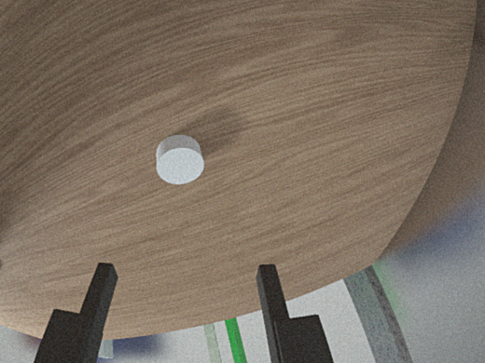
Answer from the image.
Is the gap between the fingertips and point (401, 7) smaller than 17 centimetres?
No

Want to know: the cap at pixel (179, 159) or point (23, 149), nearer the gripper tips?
The cap at pixel (179, 159)

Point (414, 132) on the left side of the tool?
No

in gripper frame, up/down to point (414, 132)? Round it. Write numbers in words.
Five centimetres up

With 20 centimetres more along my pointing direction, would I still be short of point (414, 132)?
No

